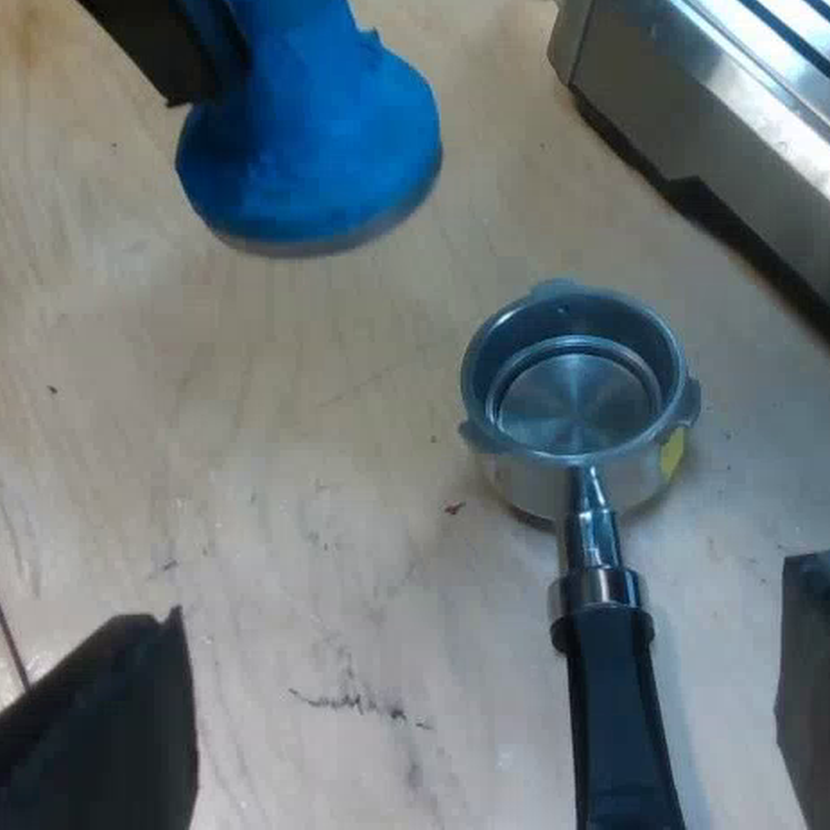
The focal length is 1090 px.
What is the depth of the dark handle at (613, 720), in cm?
24.8
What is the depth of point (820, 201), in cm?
29.7
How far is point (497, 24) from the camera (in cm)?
41.8
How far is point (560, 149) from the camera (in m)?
0.382
